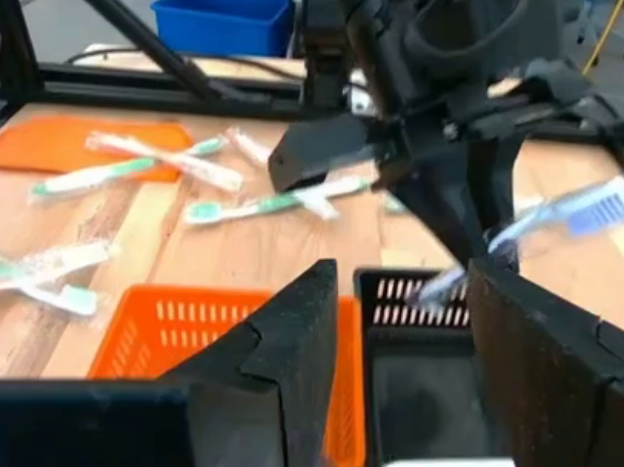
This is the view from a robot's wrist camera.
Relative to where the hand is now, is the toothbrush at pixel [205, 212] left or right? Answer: Left, that's it.
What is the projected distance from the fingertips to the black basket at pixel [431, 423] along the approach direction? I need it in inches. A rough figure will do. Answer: I'd say 6 inches.
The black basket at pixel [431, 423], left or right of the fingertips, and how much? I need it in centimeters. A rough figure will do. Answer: 4 centimeters right, roughly.
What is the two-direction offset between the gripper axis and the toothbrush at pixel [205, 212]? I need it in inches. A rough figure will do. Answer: Move 6 inches left and 5 inches down.
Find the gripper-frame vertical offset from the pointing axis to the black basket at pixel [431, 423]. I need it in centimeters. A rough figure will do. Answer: Move the gripper 20 centimeters down.
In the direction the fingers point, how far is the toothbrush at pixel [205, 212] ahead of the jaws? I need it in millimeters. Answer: Approximately 328 millimeters.
